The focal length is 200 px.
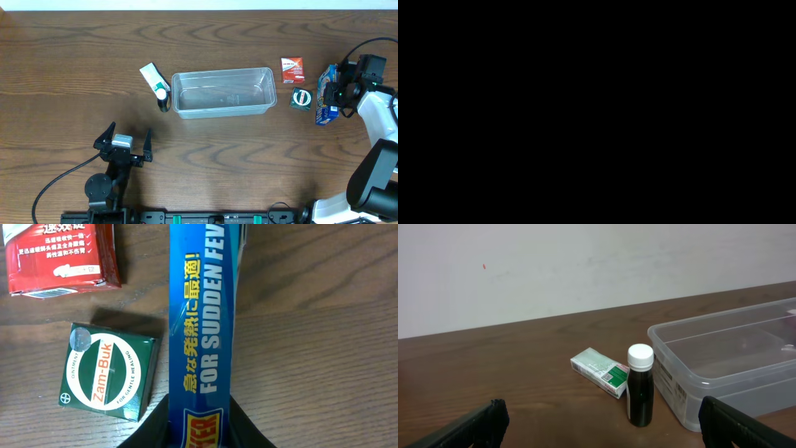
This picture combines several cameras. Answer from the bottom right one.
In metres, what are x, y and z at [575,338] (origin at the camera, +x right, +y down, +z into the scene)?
(-0.058, 0.006, 0.492)

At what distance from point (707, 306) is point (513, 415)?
55.4 cm

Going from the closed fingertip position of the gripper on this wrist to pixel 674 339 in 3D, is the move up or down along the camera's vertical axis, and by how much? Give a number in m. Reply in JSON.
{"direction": "up", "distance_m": 0.028}

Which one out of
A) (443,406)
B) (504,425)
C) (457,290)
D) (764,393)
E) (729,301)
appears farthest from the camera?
(729,301)

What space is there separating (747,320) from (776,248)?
0.46 m

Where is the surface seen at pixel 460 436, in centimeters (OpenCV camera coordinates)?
(-4.5, 3.3, 6.5)

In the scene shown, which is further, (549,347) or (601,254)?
(601,254)

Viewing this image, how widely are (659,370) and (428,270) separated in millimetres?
607

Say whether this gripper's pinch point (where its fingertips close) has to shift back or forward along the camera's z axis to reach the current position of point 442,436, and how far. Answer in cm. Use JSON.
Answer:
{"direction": "back", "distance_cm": 3.5}

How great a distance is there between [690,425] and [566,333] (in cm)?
35.2

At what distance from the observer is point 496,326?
600mm

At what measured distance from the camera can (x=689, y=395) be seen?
225mm

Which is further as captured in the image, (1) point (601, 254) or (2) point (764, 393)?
(1) point (601, 254)

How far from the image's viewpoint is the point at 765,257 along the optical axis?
0.62 metres

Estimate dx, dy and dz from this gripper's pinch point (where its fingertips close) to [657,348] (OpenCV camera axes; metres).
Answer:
(0.079, -0.017, 0.178)

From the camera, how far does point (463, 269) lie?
52.0cm

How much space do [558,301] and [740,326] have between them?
45.1 centimetres

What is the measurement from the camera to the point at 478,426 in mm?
74

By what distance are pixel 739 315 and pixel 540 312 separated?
19.44 inches

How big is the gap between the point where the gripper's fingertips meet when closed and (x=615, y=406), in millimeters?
223

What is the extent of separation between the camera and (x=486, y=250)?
0.51 m

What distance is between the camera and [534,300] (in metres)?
0.59

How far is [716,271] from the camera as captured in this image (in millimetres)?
621

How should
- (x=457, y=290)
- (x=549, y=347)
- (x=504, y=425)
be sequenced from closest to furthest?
(x=504, y=425) → (x=549, y=347) → (x=457, y=290)

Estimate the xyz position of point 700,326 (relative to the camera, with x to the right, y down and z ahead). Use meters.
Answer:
(0.167, -0.015, 0.328)

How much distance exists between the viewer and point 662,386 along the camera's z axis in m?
0.29

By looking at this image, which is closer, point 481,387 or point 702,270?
point 481,387
